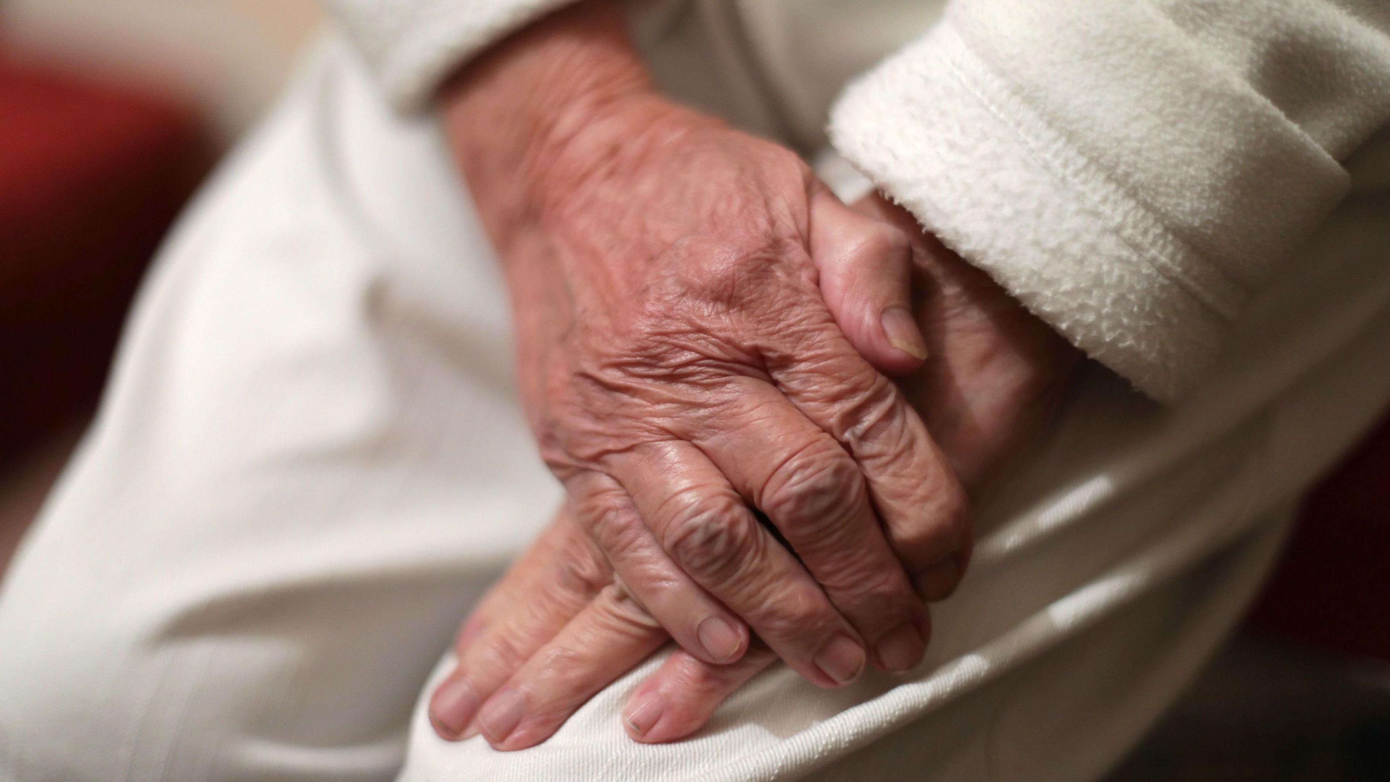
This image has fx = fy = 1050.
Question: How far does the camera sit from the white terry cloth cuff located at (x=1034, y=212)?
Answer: roughly 299 mm

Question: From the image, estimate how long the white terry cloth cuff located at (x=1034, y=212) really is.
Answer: roughly 130 mm

